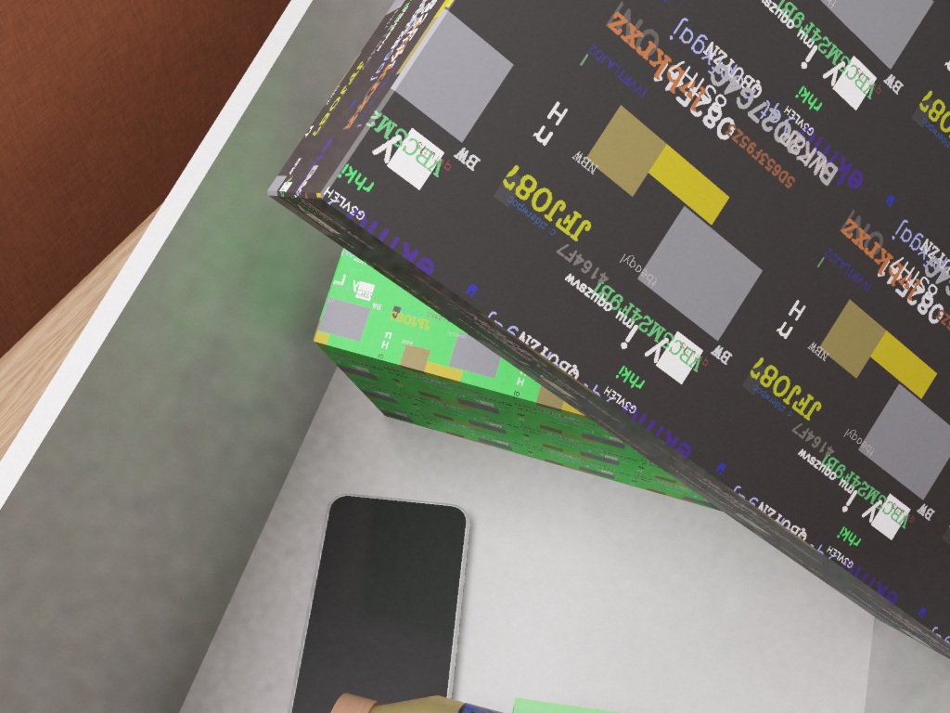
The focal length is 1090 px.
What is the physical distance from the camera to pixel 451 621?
488 mm

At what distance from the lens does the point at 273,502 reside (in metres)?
0.525

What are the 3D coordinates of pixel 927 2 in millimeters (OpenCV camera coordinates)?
(100, -78, 241)

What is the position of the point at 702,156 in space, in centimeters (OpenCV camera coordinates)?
(4.8, -4.2, 22.8)

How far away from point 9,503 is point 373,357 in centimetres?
14.4

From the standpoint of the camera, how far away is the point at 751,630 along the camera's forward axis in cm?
49.8

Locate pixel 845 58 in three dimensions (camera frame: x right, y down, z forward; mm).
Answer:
(80, -65, 236)

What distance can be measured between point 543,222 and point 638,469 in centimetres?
27.5

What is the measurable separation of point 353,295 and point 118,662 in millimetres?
156

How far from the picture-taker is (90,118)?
2.179 ft

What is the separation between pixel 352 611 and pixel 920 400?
301 mm

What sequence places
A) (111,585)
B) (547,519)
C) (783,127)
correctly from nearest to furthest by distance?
(783,127) → (111,585) → (547,519)

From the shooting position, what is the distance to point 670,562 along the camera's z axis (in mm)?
516

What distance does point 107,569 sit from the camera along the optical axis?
0.360 metres

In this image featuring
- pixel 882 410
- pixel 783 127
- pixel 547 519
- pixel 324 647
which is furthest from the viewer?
pixel 547 519

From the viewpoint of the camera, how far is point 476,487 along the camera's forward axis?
535mm

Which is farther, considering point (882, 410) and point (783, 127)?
point (882, 410)

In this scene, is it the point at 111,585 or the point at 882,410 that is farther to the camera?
the point at 111,585

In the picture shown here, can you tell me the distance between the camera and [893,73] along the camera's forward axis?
0.789ft

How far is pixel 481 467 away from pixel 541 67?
1.140ft

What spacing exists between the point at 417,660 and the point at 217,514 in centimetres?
10.9

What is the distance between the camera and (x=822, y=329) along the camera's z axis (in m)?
0.244
